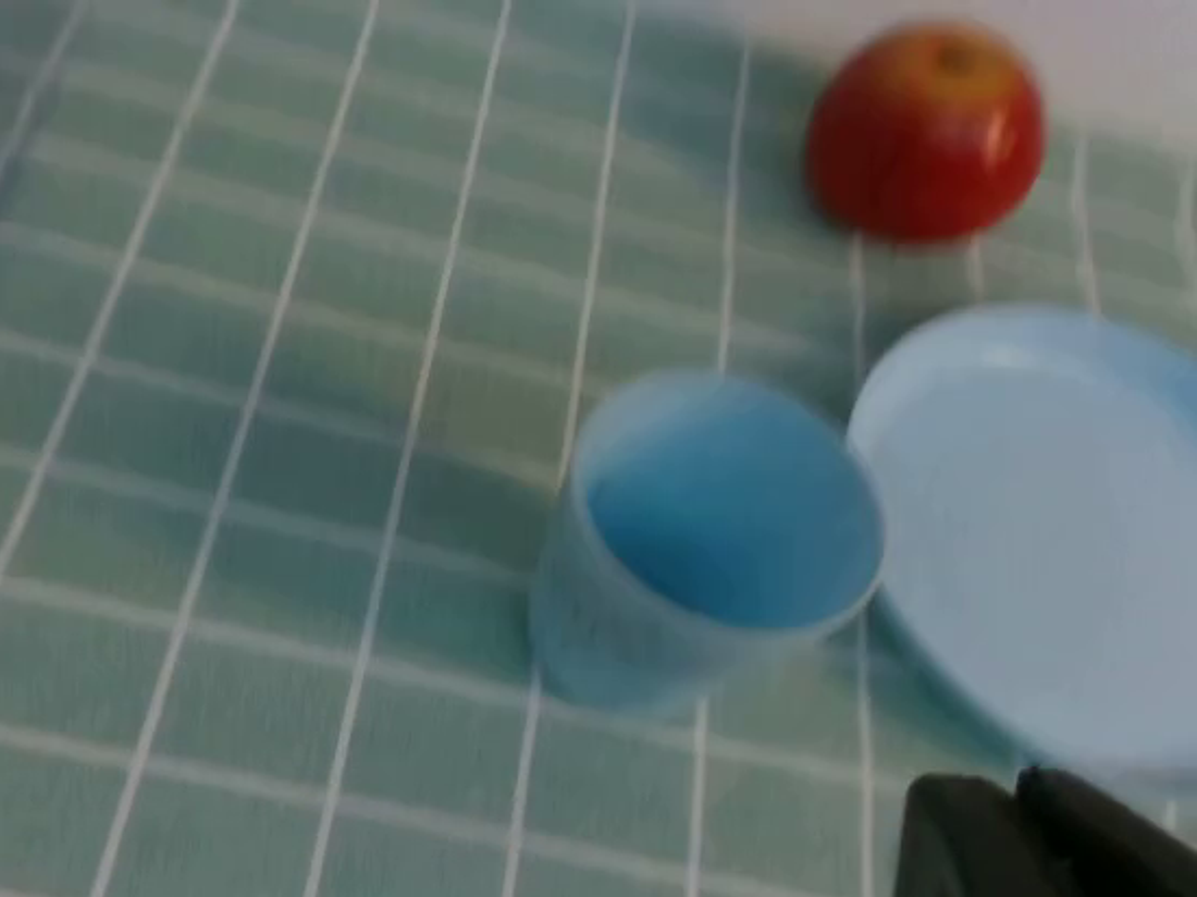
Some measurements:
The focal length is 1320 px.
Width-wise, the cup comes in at 9 cm.
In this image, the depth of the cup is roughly 38 cm.
